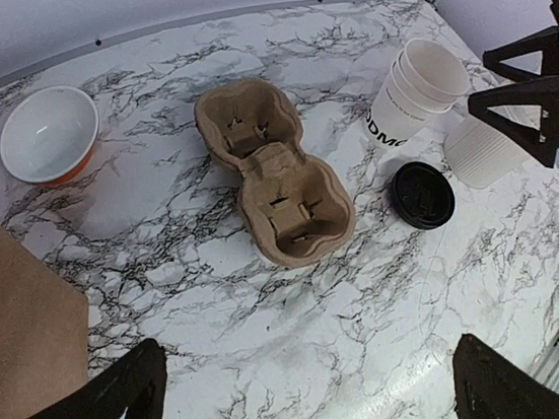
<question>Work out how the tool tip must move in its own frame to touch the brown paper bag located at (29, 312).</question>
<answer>left: 18.1 cm, down: 5.8 cm, forward: 4.9 cm</answer>
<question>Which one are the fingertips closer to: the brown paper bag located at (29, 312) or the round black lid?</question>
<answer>the brown paper bag</answer>
